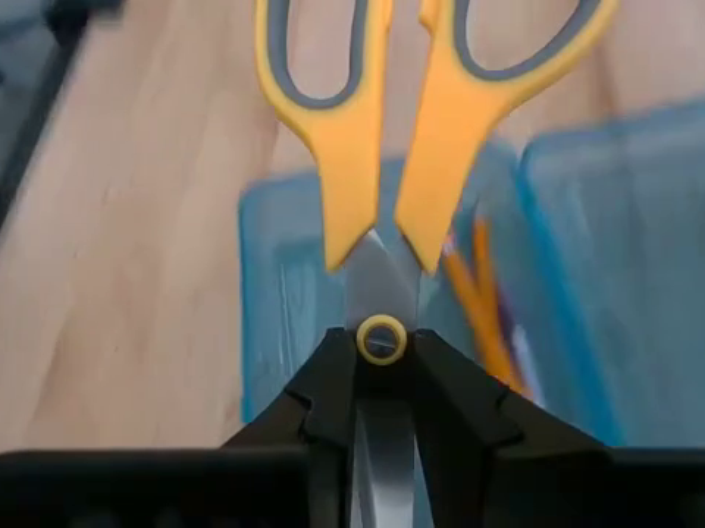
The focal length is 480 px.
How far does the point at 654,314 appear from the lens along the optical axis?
0.208 meters

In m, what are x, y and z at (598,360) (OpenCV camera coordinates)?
(0.104, 0.041, 0.202)

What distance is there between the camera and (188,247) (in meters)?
0.247

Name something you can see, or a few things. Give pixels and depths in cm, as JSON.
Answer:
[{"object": "yellow-handled scissors", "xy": [375, 134], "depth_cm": 9.9}, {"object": "pivot screw", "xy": [382, 341], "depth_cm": 9.6}, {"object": "yellow handles", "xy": [351, 165], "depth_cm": 9.8}]

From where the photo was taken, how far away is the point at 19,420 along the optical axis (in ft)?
0.712

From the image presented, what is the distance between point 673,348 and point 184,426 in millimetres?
213

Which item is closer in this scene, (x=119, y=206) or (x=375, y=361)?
(x=375, y=361)

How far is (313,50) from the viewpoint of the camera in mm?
299

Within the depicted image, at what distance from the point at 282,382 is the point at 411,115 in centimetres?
16.0

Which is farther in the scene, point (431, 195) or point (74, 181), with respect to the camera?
point (74, 181)

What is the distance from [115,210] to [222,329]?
101 mm

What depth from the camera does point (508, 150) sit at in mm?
252

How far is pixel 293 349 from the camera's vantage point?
0.218m

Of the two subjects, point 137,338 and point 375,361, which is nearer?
point 375,361

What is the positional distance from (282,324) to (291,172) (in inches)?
3.43

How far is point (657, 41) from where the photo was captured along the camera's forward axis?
0.896 feet

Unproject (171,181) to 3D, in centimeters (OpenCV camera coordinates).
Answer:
(-10.3, -4.7, 26.7)

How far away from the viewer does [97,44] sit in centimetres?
32.6
